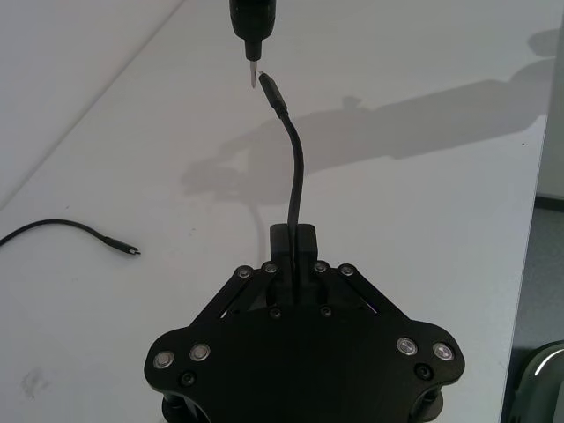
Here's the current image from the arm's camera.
- What's the camera's distance to pixel (413, 349), in meters?
- approx. 0.106 meters
- How far does the camera sit from pixel (460, 75), in meters?
- approx. 0.360 meters
- Could you estimate how far pixel (407, 248) is from the camera, in meters?
- approx. 0.261 meters
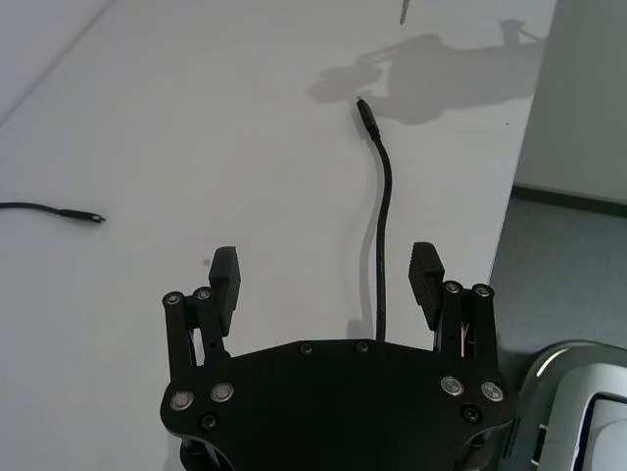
- What's the camera's distance to pixel (227, 393), in meters?
- approx. 0.106 meters
- How far does the camera sit from pixel (448, 346), in meters?
- approx. 0.131 meters
- Could you estimate how far pixel (302, 316) is from the camera, in meters?
- approx. 0.282 meters
